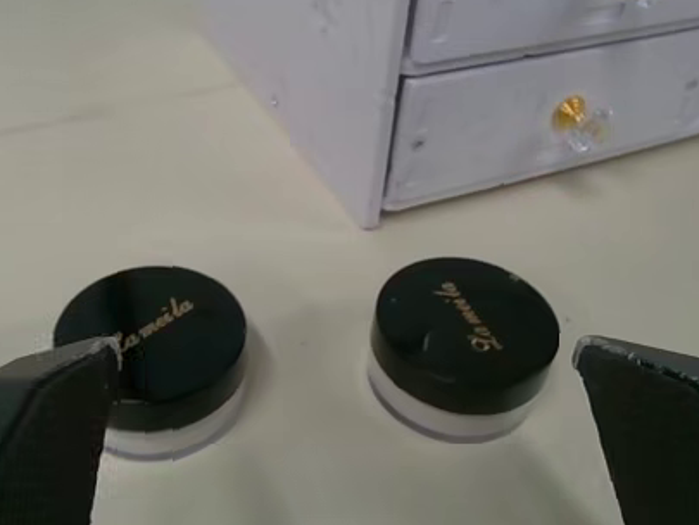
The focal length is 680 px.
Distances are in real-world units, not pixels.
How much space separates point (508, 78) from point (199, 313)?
137mm

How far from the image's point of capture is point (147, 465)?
0.588 ft

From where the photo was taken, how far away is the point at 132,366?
172 millimetres

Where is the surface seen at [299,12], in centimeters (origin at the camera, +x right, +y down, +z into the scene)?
(-2.0, -9.5, 26.4)

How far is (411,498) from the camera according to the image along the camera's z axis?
179mm

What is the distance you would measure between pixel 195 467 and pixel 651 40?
0.226 m

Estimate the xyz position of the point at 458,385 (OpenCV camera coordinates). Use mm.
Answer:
(28, 32, 179)

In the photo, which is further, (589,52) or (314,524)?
(589,52)

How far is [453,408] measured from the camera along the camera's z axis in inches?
7.26

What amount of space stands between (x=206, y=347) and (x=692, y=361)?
125 millimetres

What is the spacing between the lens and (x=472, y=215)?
10.95 inches

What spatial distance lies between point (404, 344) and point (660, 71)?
0.175m

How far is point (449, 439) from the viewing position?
19.3cm

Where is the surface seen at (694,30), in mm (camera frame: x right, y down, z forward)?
(132, -89, 279)

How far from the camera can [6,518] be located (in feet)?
0.194

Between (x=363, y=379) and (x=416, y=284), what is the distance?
33mm

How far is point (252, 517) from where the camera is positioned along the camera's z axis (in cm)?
17.0

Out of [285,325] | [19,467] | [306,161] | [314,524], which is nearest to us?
[19,467]

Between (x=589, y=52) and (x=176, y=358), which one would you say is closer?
(x=176, y=358)

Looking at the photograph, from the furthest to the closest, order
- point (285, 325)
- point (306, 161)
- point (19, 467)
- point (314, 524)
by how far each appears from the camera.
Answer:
point (306, 161), point (285, 325), point (314, 524), point (19, 467)

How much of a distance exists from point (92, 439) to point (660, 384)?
71 millimetres

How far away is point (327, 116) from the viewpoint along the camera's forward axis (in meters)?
0.266
